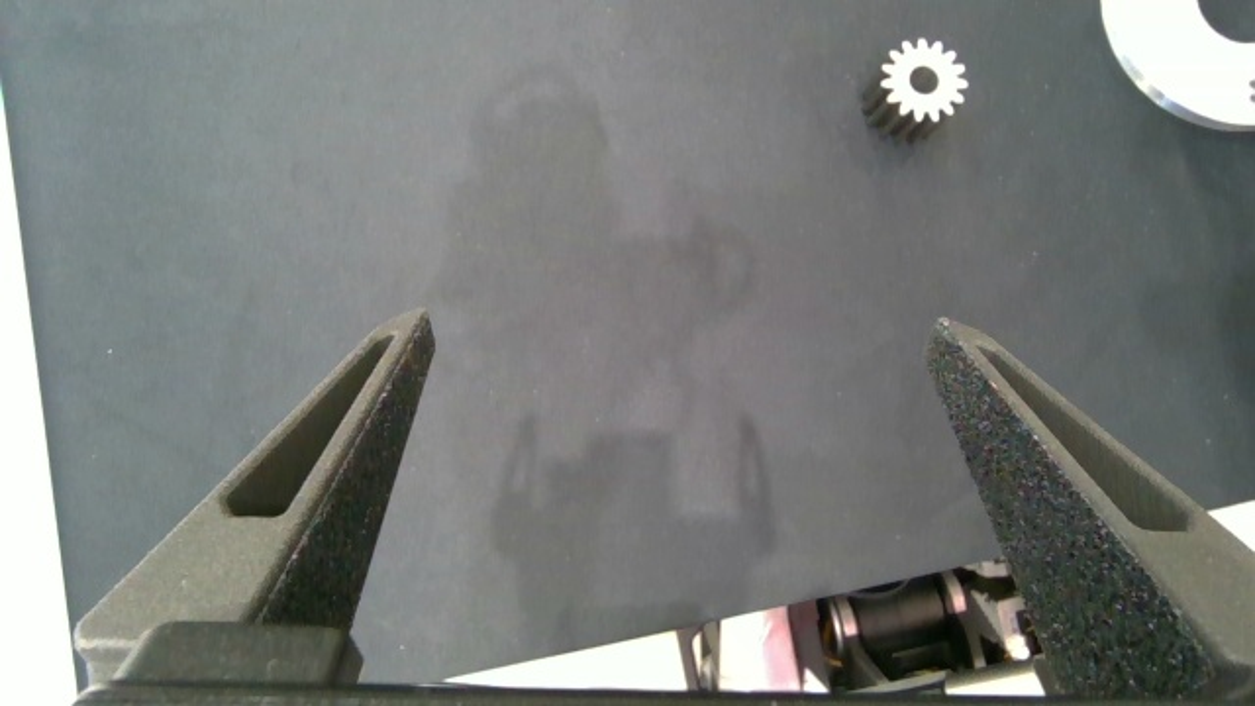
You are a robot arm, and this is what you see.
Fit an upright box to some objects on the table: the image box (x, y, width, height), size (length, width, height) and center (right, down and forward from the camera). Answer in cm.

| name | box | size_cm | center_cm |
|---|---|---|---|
| small metal gear | [863, 39, 106, 104] | [4.5, 4.0, 2.6] | [14.4, -13.1, 32.1] |

